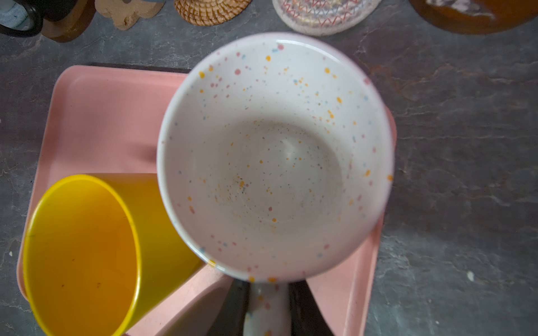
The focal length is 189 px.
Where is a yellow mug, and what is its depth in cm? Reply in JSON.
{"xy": [84, 247], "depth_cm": 12.3}
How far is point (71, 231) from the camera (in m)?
0.116
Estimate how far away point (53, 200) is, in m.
0.103
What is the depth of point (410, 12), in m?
0.156
